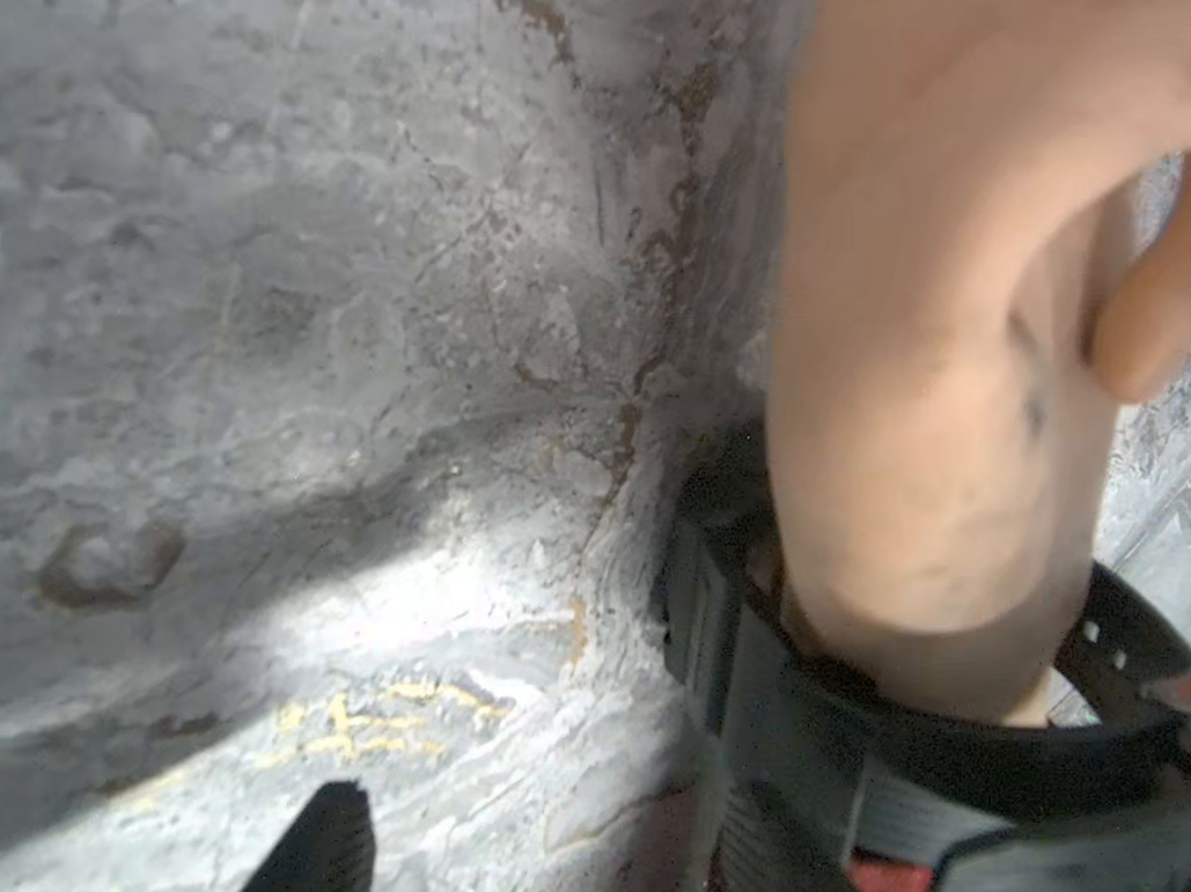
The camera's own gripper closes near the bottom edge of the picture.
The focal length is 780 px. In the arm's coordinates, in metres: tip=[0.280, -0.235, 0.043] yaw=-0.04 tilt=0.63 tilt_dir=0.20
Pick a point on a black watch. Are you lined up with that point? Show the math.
Black watch: at (1058, 824)
Spot straight below the gripper: (432, 681)
Gap right in the picture ≈ 0.062 m
Gap up in the picture ≈ -0.010 m
Picture right, in the arm's axes = (cos(yaw), sin(yaw)) = (cos(-0.04), sin(-0.04)) = (0.999, -0.040)
Picture up, in the arm's axes = (-sin(yaw), cos(yaw)) = (0.040, 0.999)
Move = gap right × picture right + gap up × picture up = 0.062 × (0.999, -0.040) + (-0.010) × (0.040, 0.999) = (0.062, -0.012) m
Goal = tip + move = (0.280, -0.235) + (0.062, -0.012) = (0.342, -0.247) m
Distance to move = √(0.062² + (-0.012)²) = 0.063 m
Lined up (within 0.02 m)? 0.063 ≥ 0.02, so no
